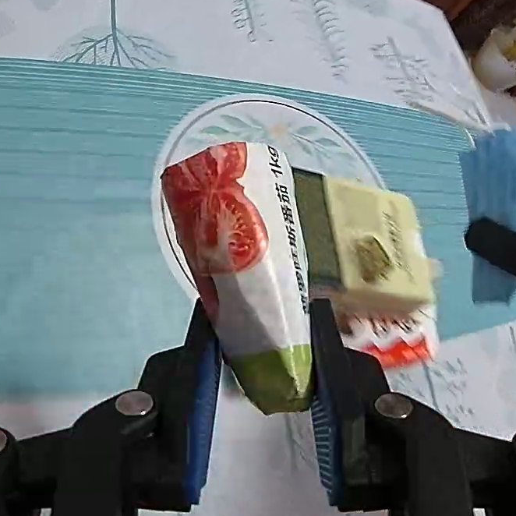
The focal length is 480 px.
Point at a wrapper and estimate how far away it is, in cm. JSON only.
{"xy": [232, 195], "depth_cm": 9.6}
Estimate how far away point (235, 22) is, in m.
0.414
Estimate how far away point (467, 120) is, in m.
0.517
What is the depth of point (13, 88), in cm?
29.4
